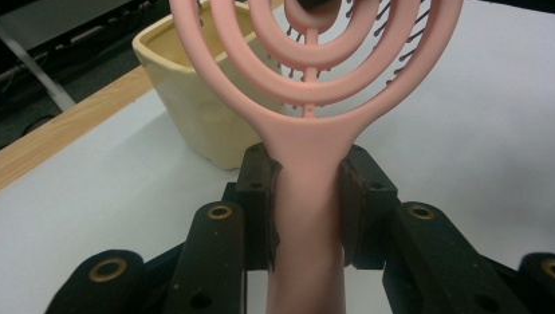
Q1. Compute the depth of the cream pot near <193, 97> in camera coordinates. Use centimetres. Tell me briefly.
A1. The cream pot near <193, 97> sits 19.2cm from the camera.

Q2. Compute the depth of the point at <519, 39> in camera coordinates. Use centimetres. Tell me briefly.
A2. The point at <519, 39> sits 32.9cm from the camera.

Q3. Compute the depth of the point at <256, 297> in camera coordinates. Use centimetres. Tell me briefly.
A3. The point at <256, 297> sits 19.6cm from the camera.

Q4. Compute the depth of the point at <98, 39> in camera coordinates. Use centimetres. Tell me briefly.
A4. The point at <98, 39> sits 178.8cm from the camera.

